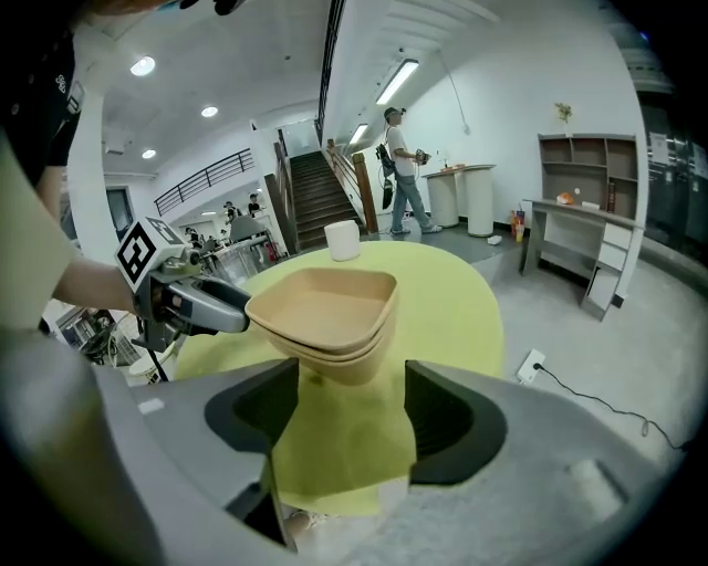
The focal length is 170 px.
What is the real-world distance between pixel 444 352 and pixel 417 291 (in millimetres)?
117

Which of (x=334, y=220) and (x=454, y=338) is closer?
(x=454, y=338)

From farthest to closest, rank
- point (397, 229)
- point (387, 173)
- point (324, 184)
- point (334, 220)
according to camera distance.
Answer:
point (324, 184), point (334, 220), point (397, 229), point (387, 173)

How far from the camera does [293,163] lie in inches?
165.29

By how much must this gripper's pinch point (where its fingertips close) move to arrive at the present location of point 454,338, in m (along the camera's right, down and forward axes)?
(0.108, 0.006, 0.039)

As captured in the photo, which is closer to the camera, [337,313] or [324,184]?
[337,313]

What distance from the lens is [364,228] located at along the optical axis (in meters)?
2.62

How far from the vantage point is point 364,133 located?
339.2 centimetres

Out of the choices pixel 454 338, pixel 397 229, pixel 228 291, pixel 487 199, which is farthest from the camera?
pixel 397 229

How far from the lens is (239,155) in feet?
13.09

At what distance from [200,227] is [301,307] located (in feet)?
28.00

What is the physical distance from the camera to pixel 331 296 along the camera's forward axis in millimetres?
204

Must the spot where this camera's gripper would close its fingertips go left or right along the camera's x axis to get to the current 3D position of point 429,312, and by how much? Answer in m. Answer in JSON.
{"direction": "right", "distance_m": 0.103}

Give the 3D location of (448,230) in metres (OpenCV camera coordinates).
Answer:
(1.204, -0.614, 1.869)

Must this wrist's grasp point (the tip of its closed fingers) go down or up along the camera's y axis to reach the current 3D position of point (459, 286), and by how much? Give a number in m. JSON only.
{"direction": "up", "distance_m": 0.042}

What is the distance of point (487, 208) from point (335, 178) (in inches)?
125.37

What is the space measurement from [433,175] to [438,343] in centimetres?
226.9

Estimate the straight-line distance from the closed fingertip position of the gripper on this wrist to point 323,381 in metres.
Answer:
0.05

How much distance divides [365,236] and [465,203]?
148.4cm

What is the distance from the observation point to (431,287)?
0.24 metres

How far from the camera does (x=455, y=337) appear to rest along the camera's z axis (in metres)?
0.15

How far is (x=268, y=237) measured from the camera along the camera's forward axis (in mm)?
2055

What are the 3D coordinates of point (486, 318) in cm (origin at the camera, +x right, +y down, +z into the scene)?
(15.2, 4.5, 15.7)

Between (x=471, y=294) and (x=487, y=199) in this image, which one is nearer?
(x=471, y=294)

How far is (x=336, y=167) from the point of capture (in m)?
3.42

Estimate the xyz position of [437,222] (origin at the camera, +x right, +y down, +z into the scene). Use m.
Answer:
(1.145, -0.764, 2.032)

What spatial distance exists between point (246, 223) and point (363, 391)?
2152 mm
